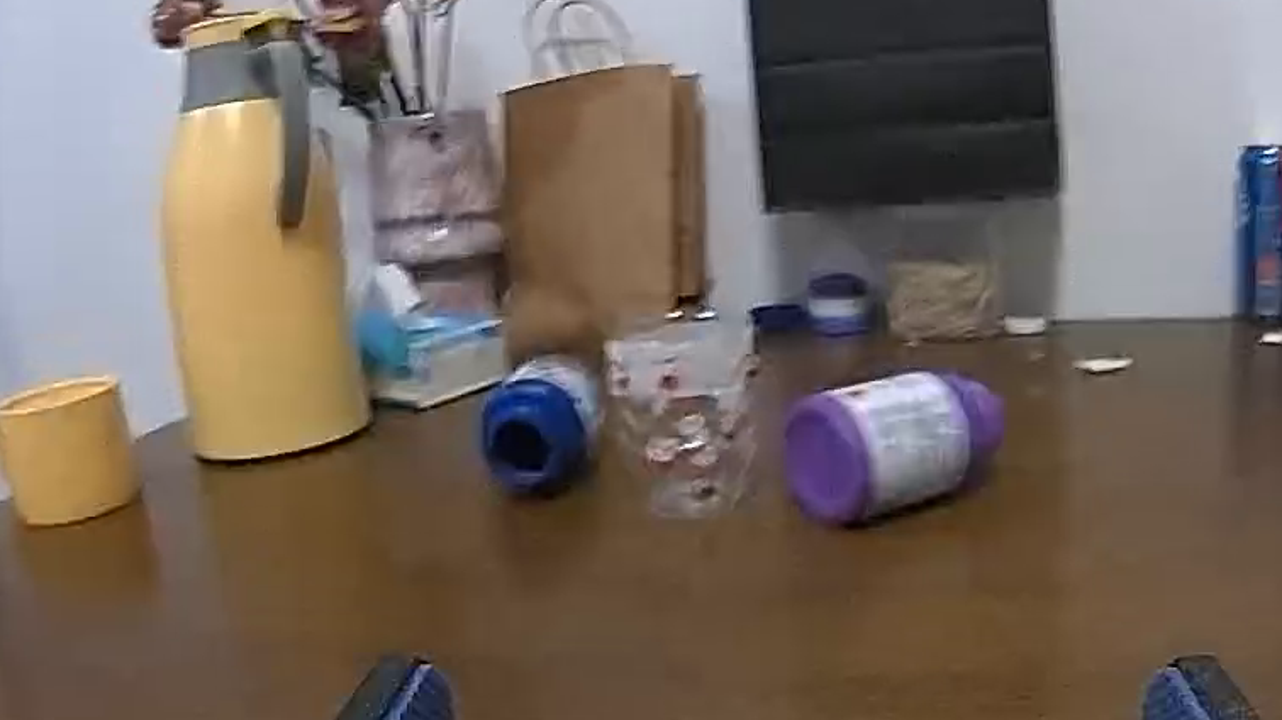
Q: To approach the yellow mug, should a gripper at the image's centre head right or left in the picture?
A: Left.
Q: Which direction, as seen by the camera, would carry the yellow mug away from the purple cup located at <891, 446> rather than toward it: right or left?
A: Left.
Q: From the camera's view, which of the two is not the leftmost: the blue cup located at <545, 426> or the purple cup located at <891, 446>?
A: The purple cup.
